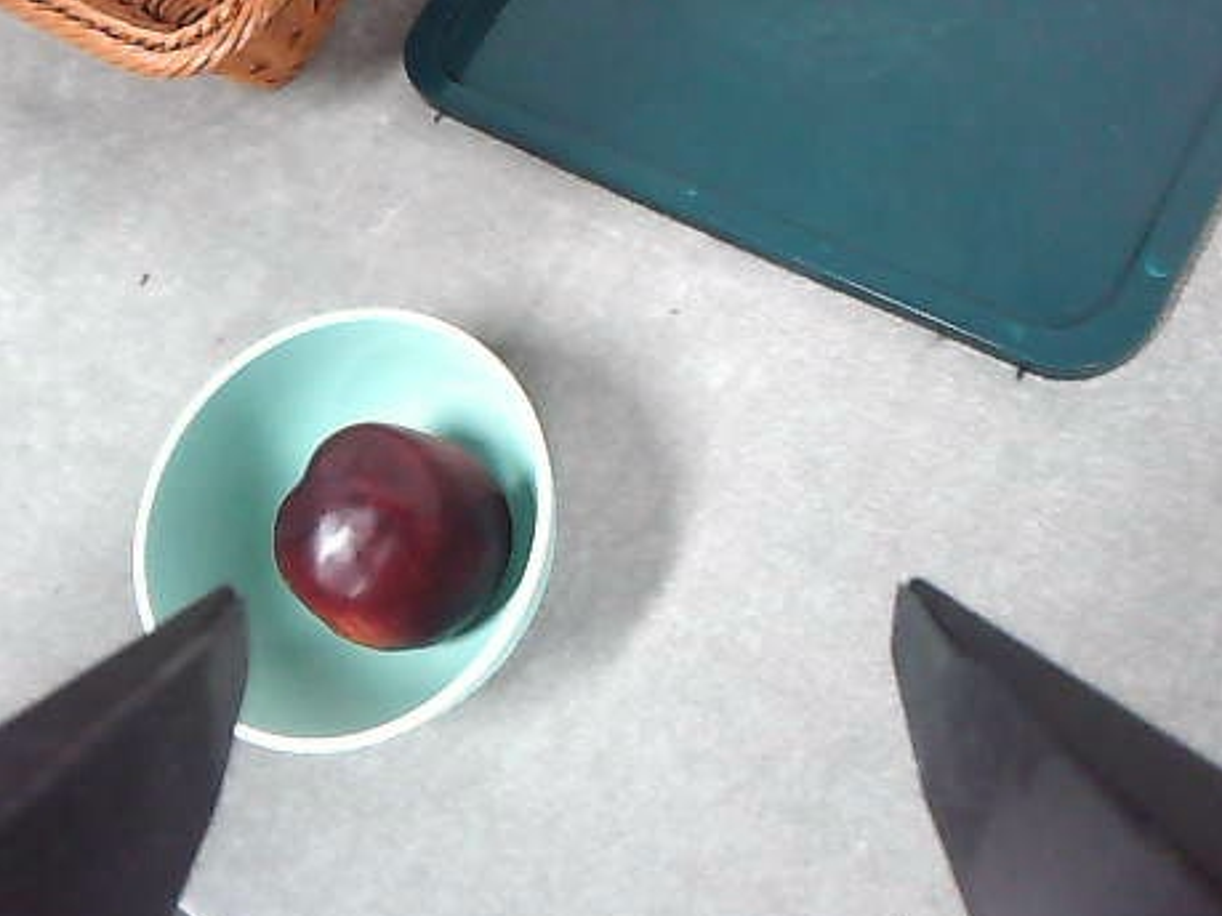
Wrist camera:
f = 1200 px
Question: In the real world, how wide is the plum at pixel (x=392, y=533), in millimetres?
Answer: Around 62 mm, I'd say.

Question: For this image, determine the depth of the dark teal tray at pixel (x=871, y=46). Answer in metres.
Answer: 0.389 m from the camera.

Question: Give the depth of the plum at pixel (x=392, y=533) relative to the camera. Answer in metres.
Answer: I'd estimate 0.311 m.

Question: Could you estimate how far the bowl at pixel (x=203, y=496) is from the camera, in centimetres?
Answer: The bowl at pixel (x=203, y=496) sits about 34.3 cm away.

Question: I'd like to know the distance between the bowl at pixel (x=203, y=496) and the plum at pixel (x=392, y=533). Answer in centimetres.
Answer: That's roughly 6.7 cm.

